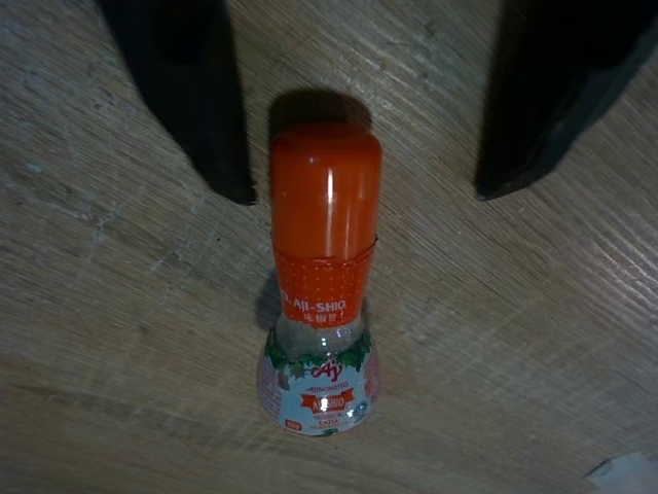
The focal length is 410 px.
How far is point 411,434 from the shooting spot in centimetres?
19.7

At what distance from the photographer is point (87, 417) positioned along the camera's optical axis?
7.20 inches

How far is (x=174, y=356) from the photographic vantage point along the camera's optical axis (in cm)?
16.0

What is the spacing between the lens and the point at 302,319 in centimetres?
10.8

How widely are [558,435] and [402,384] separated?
92mm

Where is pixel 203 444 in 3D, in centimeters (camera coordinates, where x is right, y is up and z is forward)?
(-6.3, -9.5, 20.2)

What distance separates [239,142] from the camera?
88 mm

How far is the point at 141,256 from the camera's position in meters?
0.126

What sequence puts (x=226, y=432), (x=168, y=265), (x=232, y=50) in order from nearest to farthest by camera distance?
1. (x=232, y=50)
2. (x=168, y=265)
3. (x=226, y=432)

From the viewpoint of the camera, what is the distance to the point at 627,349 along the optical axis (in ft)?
0.513

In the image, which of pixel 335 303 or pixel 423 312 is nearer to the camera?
pixel 335 303

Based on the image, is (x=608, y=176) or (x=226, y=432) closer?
(x=608, y=176)

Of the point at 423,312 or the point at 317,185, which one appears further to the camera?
the point at 423,312

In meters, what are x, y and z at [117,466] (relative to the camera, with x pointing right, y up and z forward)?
(-0.113, -0.114, 0.216)

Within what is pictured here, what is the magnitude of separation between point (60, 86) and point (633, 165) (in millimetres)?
140

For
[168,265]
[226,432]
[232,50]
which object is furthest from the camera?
[226,432]

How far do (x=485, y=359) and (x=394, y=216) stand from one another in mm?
79

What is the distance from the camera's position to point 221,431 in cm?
19.5

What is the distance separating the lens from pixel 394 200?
114mm

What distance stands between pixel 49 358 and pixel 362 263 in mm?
135

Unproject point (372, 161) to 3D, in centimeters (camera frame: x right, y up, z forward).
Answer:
(0.9, 2.0, 8.7)

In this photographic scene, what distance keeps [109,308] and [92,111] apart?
74 millimetres

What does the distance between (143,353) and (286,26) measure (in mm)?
129
